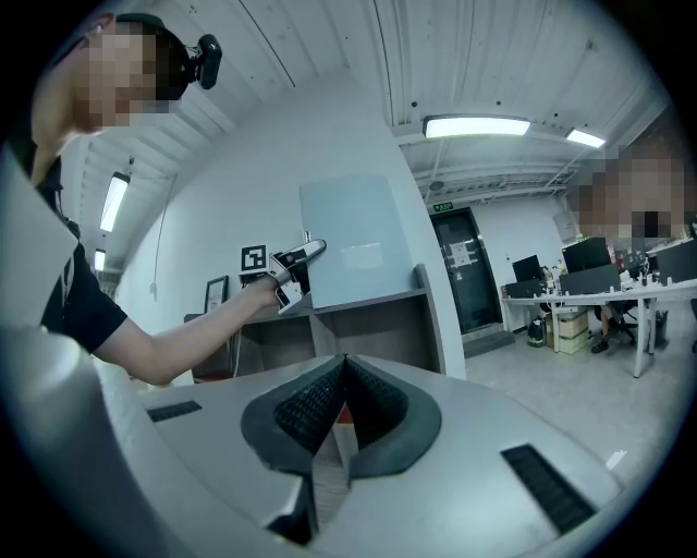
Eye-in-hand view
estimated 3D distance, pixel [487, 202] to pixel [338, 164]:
363.5 centimeters.
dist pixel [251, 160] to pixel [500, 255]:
385.4 centimeters.
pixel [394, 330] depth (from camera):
43.4 centimeters.
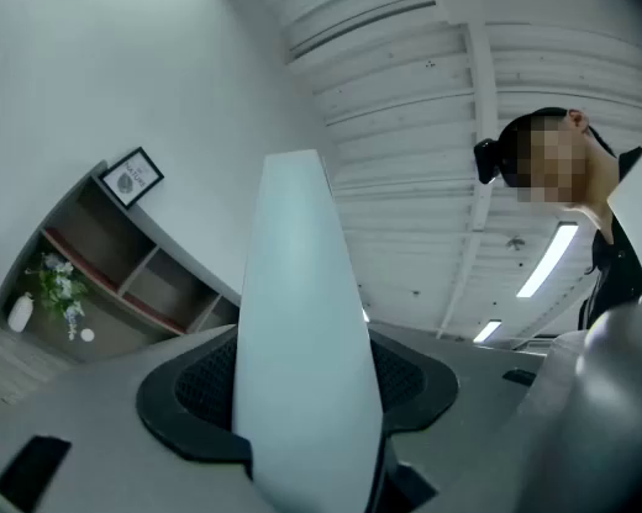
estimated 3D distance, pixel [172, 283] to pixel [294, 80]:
157.5 centimeters.
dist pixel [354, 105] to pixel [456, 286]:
266.7 centimeters.
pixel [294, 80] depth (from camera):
104.7 centimeters.
